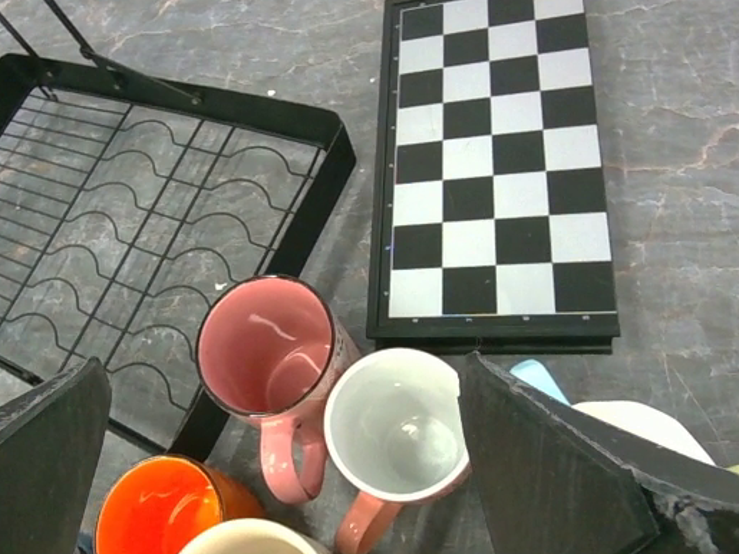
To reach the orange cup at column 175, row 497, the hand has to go left.
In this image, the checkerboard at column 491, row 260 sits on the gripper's right.
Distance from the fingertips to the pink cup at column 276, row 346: twenty-seven centimetres.
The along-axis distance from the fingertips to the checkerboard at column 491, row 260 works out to twenty-one centimetres.
